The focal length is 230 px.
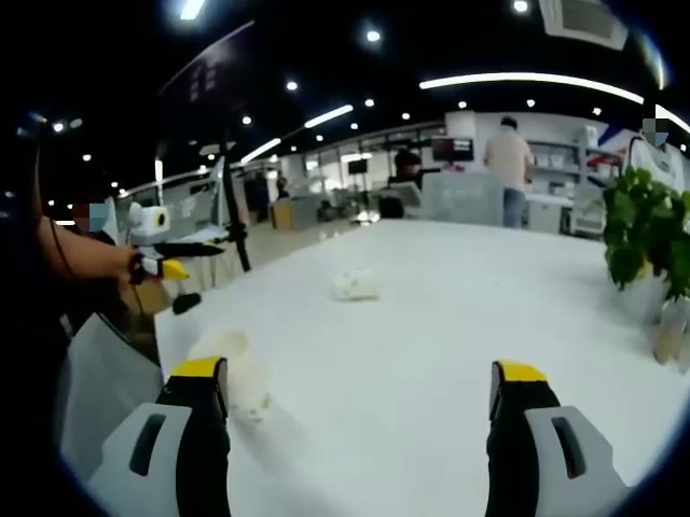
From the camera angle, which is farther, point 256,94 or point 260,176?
point 260,176

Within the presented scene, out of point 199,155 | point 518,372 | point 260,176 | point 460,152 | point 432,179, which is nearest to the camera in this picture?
point 518,372

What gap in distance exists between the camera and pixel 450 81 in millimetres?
2395

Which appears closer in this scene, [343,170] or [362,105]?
[362,105]

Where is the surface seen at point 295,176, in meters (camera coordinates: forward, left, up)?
(5.792, 1.659, 2.362)

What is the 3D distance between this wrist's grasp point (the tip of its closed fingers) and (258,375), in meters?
0.135

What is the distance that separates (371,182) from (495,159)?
426.7cm

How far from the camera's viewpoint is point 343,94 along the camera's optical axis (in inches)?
135.11

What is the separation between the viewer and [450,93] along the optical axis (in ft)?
11.090

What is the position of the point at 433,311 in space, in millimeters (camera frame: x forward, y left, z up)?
(389, -140, -90)

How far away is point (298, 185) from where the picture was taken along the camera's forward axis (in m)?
5.616

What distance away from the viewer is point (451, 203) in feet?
3.433

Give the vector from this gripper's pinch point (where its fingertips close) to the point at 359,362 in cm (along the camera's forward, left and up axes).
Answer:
(17.1, 0.7, -8.6)

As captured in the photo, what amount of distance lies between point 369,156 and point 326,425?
6.119m

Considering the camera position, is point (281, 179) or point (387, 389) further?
point (281, 179)

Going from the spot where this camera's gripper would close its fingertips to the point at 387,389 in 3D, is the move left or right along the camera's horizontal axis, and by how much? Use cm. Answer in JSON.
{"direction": "right", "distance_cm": 2.7}

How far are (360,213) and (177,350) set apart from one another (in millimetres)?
5616

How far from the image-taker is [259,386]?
0.190 m

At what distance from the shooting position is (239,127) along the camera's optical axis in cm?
382.9

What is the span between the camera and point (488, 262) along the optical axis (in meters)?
0.555

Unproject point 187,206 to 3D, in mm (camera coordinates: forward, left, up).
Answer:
(4698, 4500, 1486)

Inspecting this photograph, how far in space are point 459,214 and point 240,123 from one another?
15.482 ft

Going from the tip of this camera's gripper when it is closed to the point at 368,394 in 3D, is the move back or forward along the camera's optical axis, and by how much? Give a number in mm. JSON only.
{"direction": "forward", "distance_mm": 114}

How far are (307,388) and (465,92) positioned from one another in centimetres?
518.7

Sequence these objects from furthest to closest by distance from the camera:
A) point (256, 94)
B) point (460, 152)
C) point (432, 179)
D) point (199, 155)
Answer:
point (199, 155), point (256, 94), point (460, 152), point (432, 179)

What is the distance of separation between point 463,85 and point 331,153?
3794mm

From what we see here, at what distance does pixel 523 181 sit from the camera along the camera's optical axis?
64.61 inches
